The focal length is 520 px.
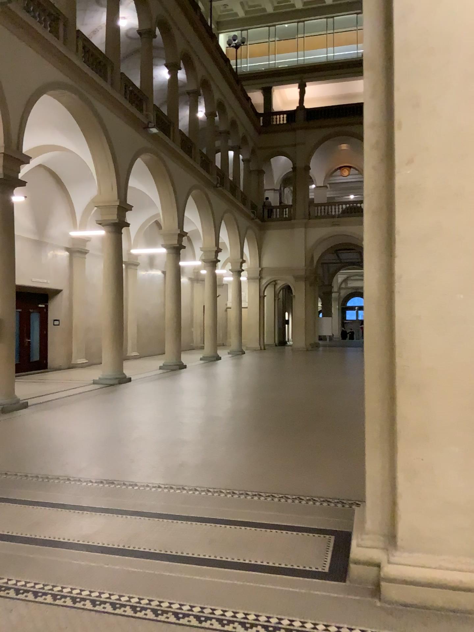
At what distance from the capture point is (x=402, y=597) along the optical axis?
9.71 ft

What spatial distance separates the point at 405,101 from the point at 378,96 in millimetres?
248

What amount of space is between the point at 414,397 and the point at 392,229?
0.99 meters

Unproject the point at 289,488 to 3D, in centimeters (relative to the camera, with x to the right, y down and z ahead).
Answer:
(48, 164, 480)

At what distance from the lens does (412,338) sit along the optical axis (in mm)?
3070

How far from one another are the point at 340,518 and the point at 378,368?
1.61 meters

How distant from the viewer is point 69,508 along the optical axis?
14.4ft

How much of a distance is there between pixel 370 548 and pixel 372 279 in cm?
163

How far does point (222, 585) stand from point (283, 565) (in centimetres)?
46

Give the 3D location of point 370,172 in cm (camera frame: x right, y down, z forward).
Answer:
(83, -84, 325)

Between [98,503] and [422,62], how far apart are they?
411cm

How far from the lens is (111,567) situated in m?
3.37

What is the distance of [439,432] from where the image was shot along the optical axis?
9.73 ft

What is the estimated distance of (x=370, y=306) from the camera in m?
3.29

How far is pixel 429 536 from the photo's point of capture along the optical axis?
2986 mm

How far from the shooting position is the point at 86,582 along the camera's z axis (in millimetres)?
3176

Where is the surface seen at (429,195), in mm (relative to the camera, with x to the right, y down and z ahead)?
(1110, -654, 3010)

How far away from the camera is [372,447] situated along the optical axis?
322 cm
